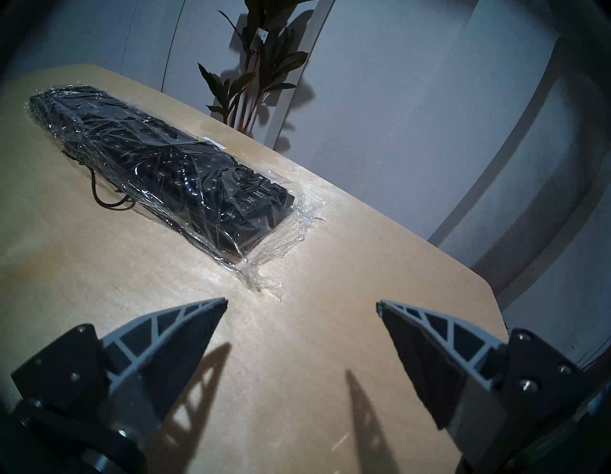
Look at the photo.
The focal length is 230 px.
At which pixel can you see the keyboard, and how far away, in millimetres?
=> [185, 166], 205mm
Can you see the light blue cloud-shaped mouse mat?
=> no
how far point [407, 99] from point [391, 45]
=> roughly 356mm
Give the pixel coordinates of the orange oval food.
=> I can't find the orange oval food in this picture.
